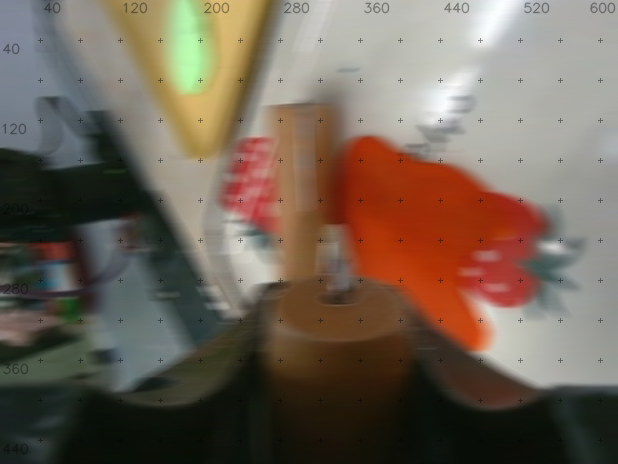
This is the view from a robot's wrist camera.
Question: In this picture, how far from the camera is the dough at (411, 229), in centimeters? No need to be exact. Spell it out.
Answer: twenty centimetres

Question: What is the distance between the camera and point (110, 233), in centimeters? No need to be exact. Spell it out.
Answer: sixty-four centimetres

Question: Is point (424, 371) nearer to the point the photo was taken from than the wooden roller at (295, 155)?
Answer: yes

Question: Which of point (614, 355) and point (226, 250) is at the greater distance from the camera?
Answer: point (226, 250)

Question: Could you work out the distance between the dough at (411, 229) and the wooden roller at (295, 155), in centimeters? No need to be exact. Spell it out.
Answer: seven centimetres

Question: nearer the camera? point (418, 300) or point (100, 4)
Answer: point (418, 300)

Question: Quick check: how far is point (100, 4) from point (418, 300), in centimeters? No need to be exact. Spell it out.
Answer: forty-four centimetres

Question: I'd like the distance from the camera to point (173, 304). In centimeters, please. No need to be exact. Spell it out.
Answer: fifty centimetres

